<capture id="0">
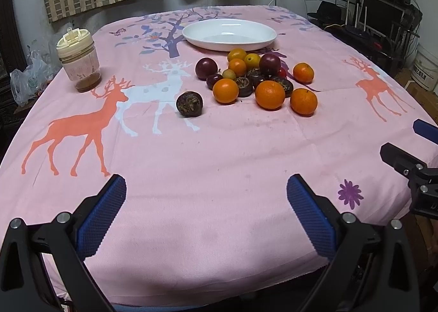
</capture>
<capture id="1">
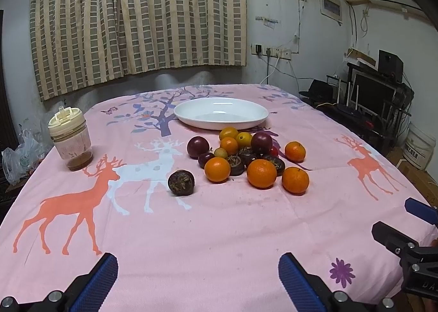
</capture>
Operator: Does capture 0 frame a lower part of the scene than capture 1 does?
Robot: Yes.
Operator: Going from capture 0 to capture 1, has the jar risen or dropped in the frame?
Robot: Dropped.
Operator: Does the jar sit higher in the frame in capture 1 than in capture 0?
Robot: No.
